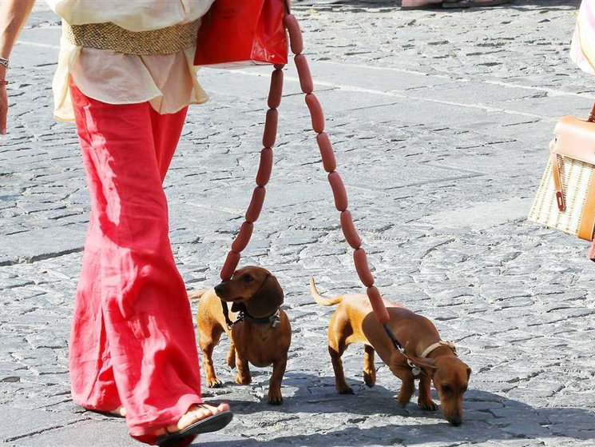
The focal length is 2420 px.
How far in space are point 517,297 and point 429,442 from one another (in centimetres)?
339

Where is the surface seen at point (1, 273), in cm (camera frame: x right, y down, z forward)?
(-150, 25, 1223)

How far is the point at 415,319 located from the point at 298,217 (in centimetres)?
603

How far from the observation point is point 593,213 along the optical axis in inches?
339

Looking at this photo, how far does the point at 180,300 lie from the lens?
7600 mm

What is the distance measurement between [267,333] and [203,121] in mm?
12001

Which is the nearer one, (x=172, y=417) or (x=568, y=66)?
(x=172, y=417)

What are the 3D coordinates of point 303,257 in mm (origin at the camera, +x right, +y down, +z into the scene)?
(29, 179, 12594)

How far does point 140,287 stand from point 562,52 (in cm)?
1856

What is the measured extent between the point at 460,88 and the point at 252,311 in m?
14.2

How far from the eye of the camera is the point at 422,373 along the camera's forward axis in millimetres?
7955

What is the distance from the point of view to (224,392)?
8780mm

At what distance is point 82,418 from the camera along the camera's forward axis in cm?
831

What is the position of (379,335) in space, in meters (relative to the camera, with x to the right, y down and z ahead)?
(0.28, 0.38, 8.16)

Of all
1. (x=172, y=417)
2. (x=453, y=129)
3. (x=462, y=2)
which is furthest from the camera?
(x=462, y=2)

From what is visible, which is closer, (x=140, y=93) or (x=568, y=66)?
(x=140, y=93)

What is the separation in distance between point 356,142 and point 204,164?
1481 millimetres

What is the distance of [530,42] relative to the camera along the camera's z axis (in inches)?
1075

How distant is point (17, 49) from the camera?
93.3ft

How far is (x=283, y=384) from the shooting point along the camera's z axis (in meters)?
8.91

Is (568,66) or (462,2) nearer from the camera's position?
(568,66)

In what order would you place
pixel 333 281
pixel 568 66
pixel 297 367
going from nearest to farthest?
pixel 297 367, pixel 333 281, pixel 568 66

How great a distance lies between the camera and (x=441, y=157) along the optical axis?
16928 millimetres
